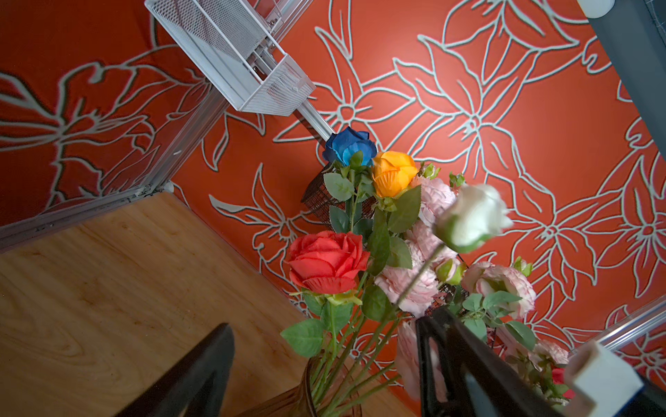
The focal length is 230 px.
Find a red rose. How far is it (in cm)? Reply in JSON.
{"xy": [329, 256], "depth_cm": 21.2}
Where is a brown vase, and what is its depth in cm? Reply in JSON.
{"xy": [292, 404], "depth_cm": 28.5}
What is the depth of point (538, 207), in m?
0.607
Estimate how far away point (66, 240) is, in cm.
36.5
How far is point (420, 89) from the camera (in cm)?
54.1
